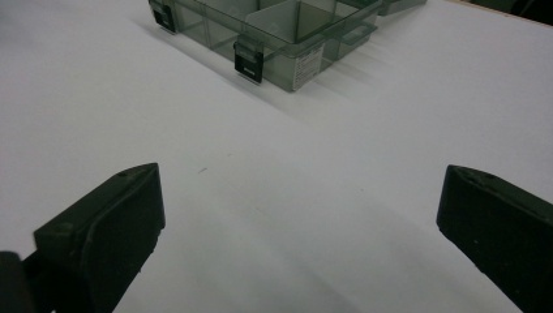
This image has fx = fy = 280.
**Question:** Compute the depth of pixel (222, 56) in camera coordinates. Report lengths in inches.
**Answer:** 10.0 in

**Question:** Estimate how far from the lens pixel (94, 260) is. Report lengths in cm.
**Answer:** 5.6 cm

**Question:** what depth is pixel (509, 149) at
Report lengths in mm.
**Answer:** 191 mm

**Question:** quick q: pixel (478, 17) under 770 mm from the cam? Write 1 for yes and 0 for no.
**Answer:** 1

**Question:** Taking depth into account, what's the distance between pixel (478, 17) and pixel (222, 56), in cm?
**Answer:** 30.2 cm

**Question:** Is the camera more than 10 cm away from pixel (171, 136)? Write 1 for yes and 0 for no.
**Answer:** 1

